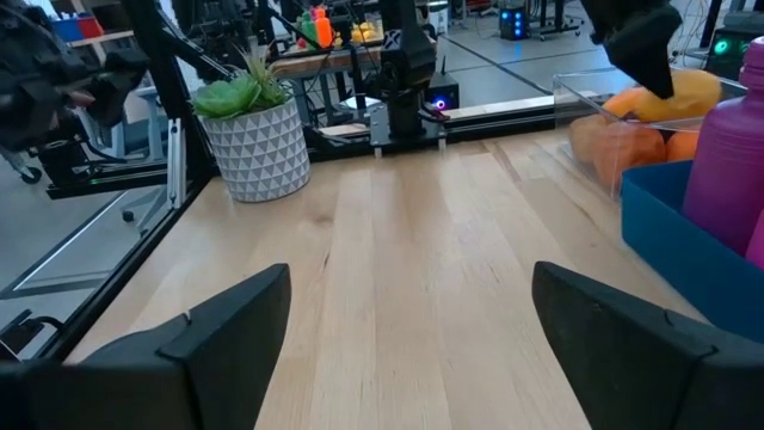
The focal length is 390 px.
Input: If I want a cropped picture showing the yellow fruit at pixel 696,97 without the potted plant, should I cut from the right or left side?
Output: Left
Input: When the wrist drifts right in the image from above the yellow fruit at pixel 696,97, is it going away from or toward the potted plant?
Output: Away from
